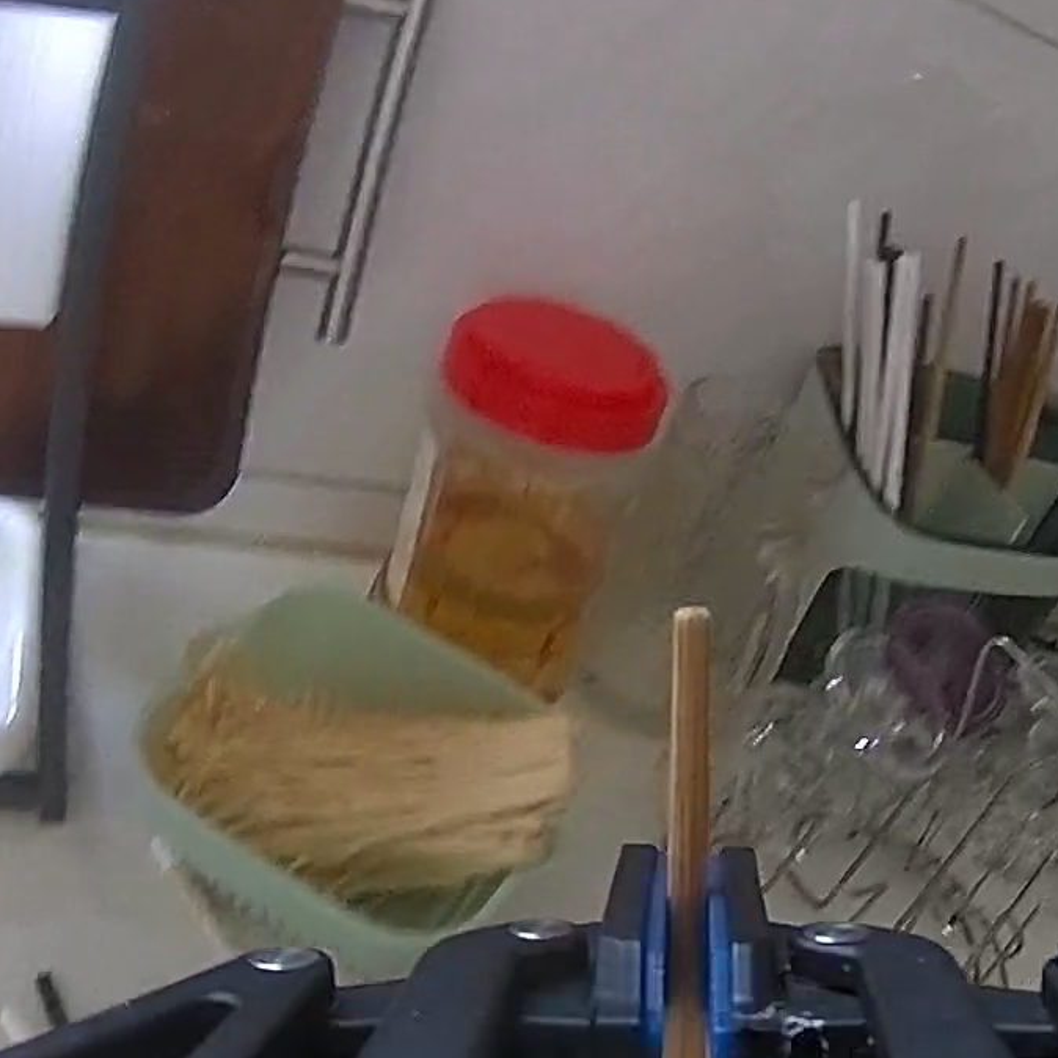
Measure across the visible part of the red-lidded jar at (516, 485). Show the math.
True size: about 8.4 cm
Endpoints: (419, 451), (616, 520)
Apparent size = sqrt((616 - 419)^2 + (520 - 451)^2) = 209 px
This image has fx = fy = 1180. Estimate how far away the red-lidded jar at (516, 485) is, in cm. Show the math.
Distance from the camera = focal length * true size / apparent size = 1180 * 8.4 / 209 = 47.4 cm
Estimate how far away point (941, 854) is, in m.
0.554
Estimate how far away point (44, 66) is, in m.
0.233
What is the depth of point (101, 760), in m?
0.414
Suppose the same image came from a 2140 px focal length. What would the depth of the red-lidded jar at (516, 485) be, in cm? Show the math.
Distance from the camera = focal length * true size / apparent size = 2140 * 8.4 / 209 = 86.0 cm
